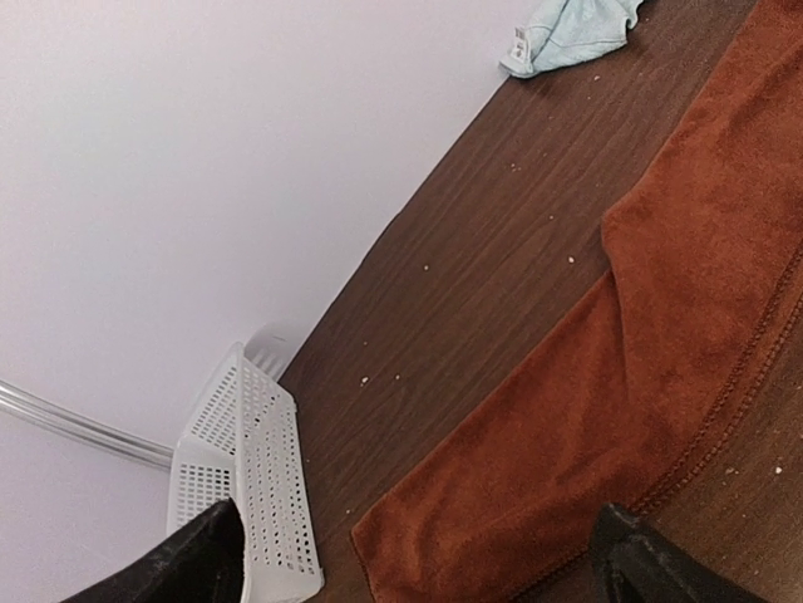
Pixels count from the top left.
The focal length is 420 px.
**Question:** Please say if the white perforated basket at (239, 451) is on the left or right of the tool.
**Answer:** left

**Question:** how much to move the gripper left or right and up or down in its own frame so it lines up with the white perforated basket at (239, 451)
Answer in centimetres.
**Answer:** left: 17.2 cm / down: 18.8 cm

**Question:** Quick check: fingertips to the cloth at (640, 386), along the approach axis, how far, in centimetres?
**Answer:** 12.5 cm

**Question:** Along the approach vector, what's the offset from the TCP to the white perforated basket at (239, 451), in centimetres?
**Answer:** 21.9 cm

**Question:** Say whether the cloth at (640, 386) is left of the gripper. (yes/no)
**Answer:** no

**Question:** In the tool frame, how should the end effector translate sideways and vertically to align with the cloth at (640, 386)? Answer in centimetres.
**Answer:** right: 13.3 cm / down: 4.5 cm

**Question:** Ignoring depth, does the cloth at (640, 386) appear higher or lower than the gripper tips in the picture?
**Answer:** higher

